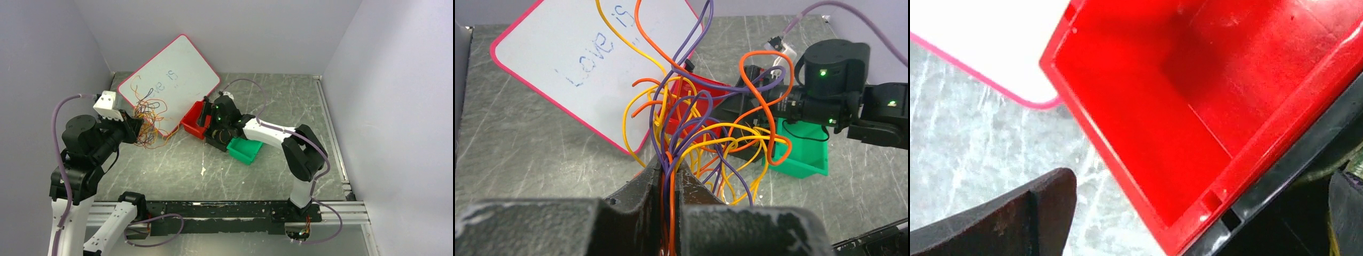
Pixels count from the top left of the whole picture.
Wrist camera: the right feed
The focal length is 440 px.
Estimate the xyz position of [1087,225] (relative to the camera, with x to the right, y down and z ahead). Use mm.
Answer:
(-34, 72, 336)

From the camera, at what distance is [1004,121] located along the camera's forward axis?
39.8 cm

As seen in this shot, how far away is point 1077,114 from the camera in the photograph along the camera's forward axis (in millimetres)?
216

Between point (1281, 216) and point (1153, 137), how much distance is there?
8.1 cm

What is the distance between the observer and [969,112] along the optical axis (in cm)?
43.5

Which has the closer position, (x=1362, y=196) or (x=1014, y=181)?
(x=1362, y=196)

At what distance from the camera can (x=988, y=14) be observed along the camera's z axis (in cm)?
26.3

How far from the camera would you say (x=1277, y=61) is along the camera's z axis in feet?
0.731

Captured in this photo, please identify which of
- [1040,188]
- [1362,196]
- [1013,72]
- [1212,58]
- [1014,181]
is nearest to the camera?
[1362,196]

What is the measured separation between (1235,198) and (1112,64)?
121 mm

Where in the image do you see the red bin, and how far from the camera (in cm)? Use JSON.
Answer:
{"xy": [1257, 37], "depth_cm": 23.0}

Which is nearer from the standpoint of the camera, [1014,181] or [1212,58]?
[1212,58]

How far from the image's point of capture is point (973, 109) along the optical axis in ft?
1.408

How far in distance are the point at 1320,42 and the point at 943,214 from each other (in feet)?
1.358

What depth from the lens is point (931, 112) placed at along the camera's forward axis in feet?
1.581

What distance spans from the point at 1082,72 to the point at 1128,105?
0.029 metres

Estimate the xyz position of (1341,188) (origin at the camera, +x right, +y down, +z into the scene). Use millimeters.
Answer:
(62, 18, 124)

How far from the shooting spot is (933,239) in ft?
0.315
